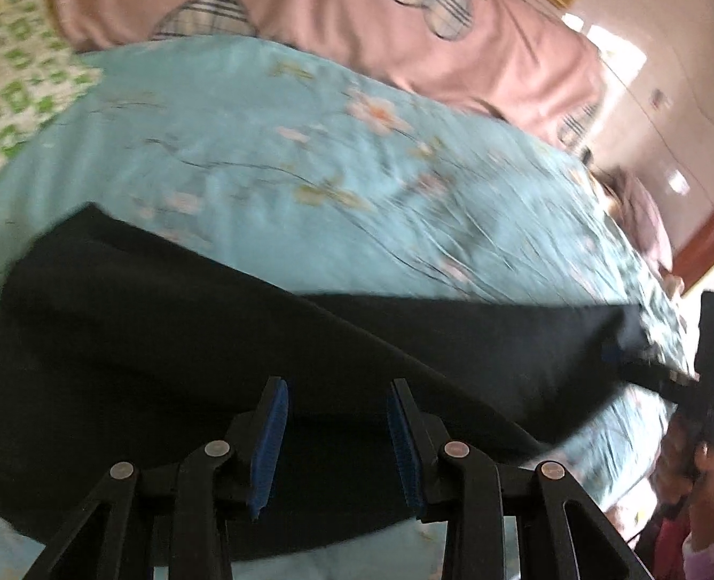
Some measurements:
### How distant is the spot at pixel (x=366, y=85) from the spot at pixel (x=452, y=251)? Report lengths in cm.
34.2 cm

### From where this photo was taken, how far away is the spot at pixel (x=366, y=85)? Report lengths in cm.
Around 47.8 cm.

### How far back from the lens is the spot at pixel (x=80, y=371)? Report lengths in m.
Its depth is about 0.130 m.

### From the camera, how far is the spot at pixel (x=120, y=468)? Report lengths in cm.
That's 6.1 cm.

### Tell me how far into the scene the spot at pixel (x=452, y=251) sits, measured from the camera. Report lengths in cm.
It's 33.8 cm away.

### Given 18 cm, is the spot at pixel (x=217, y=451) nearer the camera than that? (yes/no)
Yes.

